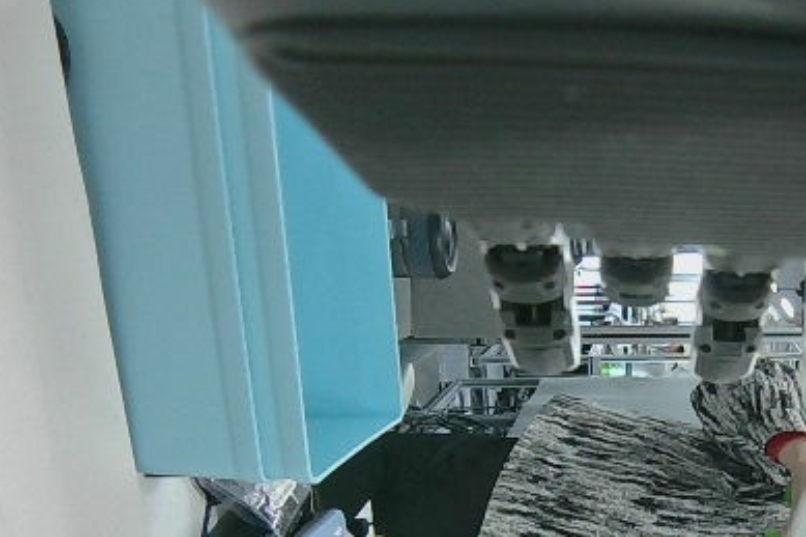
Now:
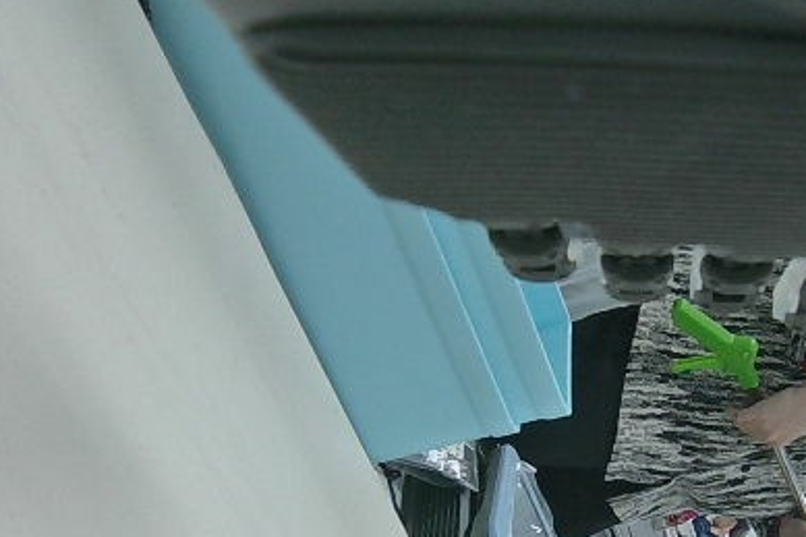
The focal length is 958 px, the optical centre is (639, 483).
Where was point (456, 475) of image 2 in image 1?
[269, 520]
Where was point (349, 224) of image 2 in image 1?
[174, 276]
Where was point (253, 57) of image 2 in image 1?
on the gripper
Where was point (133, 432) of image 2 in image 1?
out of view
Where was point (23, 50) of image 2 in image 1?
out of view
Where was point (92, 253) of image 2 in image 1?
out of view
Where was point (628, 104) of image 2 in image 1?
on the gripper
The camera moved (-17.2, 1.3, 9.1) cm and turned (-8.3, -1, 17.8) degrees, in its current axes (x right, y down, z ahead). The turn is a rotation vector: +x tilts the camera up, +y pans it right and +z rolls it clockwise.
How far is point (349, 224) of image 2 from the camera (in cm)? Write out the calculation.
In image 1: (174, 276)
Lens distortion: small
Corrected for the turn = (174, 276) rotated by (8.3, 1, -17.8) degrees = (117, 286)
Shift in x = 117 - 349 = -232 px
Pixels from centre = 117 - 639 = -522 px
Depth = (focal length * move right - pixels from centre * move ahead) / shift = (958 * (-17.2) - (-522) * 9.1) / (-232) = (-16477.6 - (-4750.2)) / (-232) = -11727.4 / (-232) = 50.5 cm
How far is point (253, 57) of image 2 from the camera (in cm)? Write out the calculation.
In image 1: it moves with the camera, so can't triangulate
Depth by eye ≈ 7.7 cm
